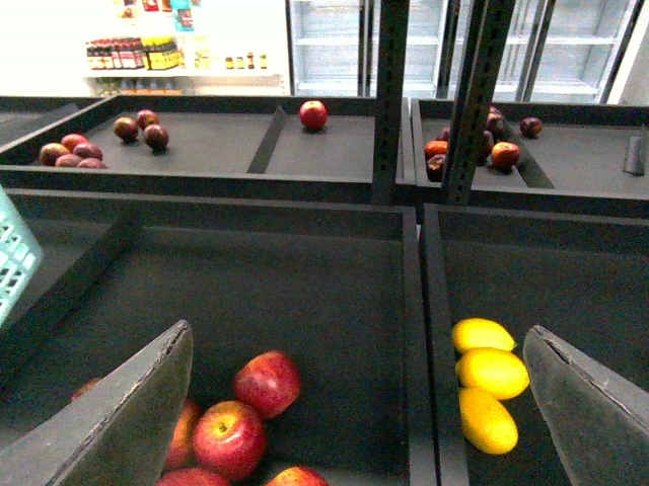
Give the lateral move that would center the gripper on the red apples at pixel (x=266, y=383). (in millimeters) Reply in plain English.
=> Just about 81 millimetres to the left.
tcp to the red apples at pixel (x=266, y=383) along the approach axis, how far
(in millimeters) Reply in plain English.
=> Close to 267 millimetres.
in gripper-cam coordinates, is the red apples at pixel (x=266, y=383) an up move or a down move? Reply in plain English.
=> It's down.
